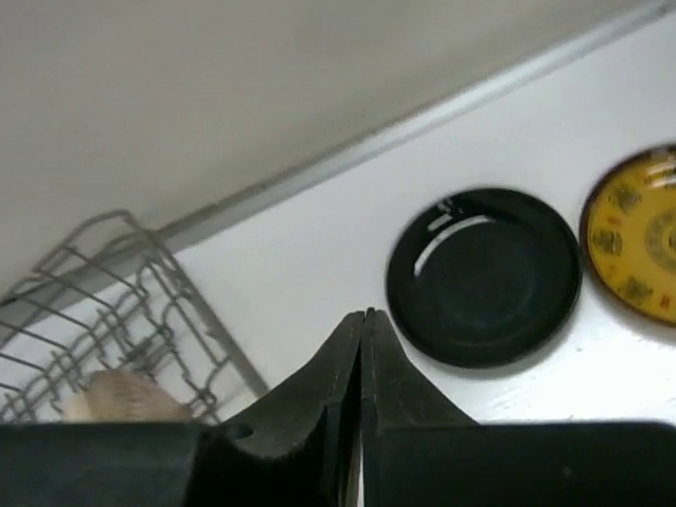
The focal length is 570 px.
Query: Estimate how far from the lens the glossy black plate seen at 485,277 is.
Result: 16.4 in
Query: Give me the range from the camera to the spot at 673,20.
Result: 17.9 in
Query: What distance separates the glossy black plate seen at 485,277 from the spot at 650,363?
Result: 4.9 in
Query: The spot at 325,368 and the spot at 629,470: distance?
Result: 3.0 in
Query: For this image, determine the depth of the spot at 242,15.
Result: 17.2 in
